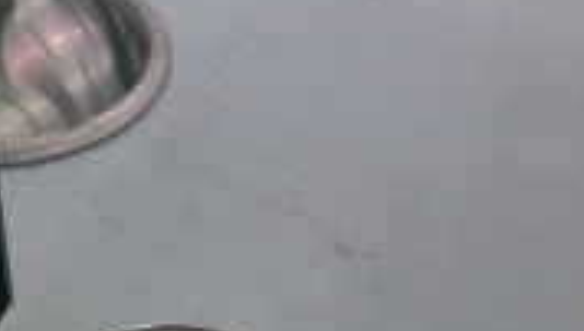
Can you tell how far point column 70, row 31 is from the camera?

302 mm.

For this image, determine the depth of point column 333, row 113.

312 mm.

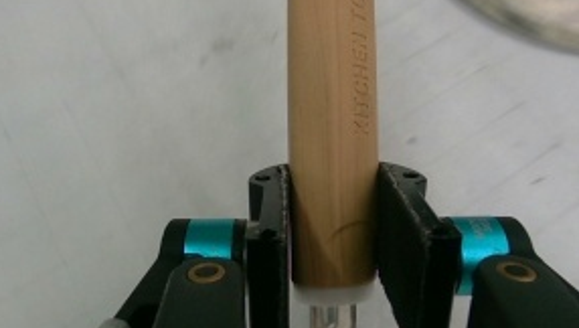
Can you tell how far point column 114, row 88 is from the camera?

171 mm.

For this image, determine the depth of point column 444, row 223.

72 mm.

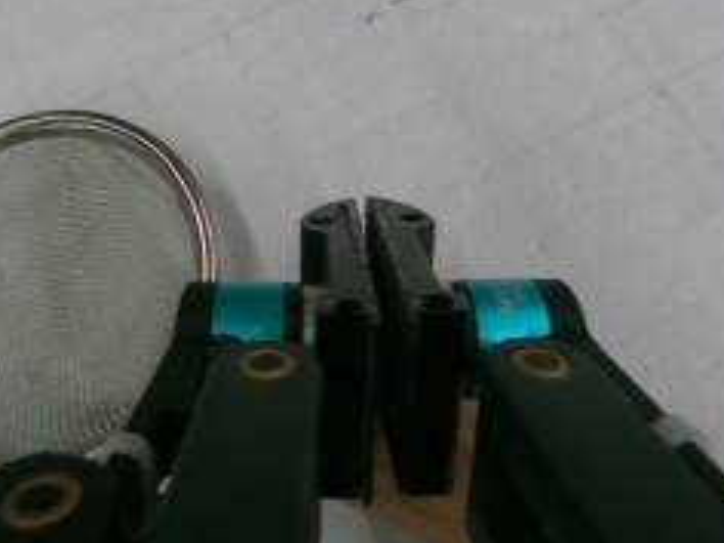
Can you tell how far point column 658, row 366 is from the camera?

117 mm.

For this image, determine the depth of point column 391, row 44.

142 mm.

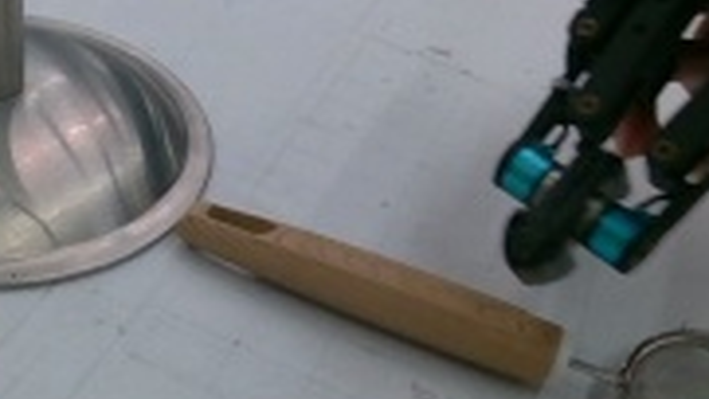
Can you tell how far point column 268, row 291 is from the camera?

262 mm.

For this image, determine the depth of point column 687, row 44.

250 mm.

